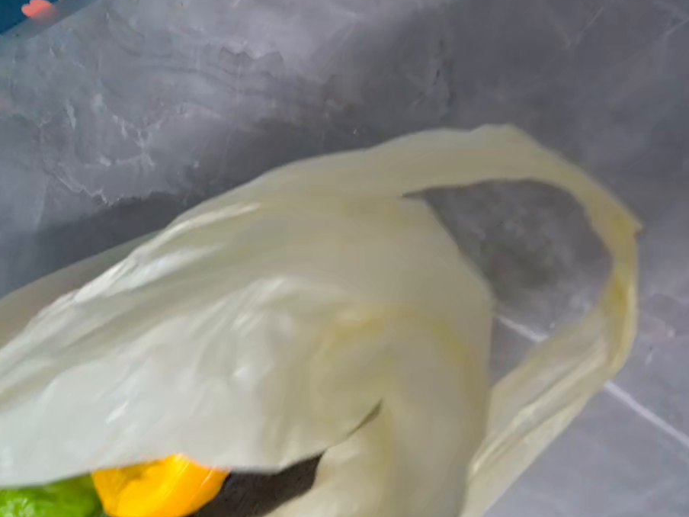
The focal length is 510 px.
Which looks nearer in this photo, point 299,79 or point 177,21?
point 299,79

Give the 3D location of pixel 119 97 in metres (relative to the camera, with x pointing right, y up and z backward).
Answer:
(-0.157, 0.105, -0.369)

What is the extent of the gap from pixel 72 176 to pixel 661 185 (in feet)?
1.233

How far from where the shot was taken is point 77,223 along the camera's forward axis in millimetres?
377

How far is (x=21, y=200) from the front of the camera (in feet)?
1.370

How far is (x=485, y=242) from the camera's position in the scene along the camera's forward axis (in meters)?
0.225

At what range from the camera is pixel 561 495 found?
19.8 centimetres

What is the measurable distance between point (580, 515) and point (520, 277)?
0.091m

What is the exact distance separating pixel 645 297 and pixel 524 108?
90mm

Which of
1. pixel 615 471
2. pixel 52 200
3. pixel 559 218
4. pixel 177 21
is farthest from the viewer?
pixel 52 200

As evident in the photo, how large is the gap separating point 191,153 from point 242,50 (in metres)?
0.066

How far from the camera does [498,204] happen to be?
224mm

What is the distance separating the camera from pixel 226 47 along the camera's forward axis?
32.0 centimetres

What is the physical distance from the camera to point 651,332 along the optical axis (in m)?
0.189

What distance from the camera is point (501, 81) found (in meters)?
0.230

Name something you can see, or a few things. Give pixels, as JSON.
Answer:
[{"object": "loop handle", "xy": [614, 305]}]

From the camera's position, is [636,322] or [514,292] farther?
[514,292]

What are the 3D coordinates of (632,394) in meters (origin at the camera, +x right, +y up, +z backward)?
(0.110, -0.049, -0.189)
